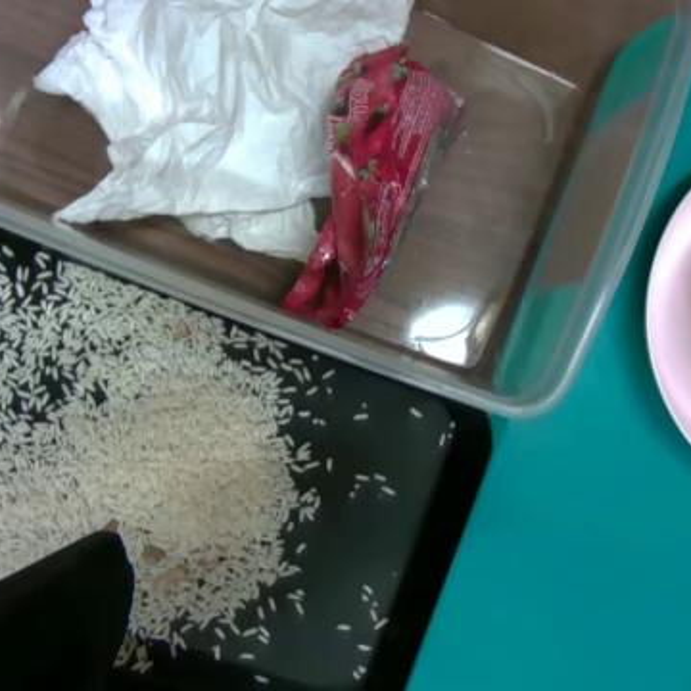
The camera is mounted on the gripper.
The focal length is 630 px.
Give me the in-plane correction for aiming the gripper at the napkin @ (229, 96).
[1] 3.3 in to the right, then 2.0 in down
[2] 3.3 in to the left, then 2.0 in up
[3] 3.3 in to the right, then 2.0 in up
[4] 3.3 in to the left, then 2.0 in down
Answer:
2
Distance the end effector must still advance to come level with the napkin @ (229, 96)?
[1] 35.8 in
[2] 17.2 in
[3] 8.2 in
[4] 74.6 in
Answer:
3
